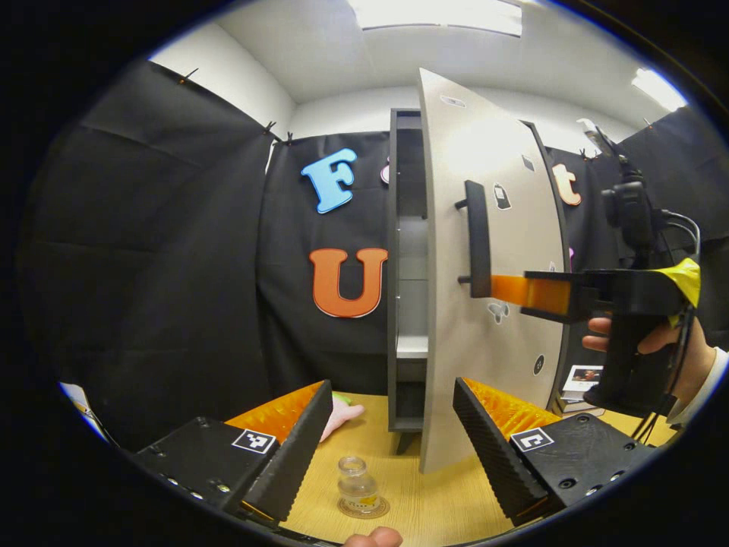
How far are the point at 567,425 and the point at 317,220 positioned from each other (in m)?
1.018

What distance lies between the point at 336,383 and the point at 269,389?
1.007ft

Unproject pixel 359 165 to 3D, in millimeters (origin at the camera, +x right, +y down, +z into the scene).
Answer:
(-36, -548, 1001)

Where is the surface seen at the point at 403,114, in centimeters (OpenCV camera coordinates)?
(8.0, -44.9, 47.7)

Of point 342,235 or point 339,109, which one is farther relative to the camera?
point 339,109

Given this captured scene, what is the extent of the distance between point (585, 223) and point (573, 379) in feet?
2.780

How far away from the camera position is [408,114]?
18.75 inches

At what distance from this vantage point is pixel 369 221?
948 mm

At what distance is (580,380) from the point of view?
456 mm

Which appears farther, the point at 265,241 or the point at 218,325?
the point at 265,241

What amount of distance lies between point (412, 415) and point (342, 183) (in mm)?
995

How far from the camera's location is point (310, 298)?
929 mm

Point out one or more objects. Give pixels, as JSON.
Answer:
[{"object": "cabinet door", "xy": [480, 304]}, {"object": "coaster", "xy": [381, 510]}]

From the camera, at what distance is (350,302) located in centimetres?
89.4

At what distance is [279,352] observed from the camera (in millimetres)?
926

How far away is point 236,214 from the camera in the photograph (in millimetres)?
855

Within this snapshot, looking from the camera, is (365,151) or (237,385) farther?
(365,151)

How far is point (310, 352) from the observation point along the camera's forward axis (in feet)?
2.949
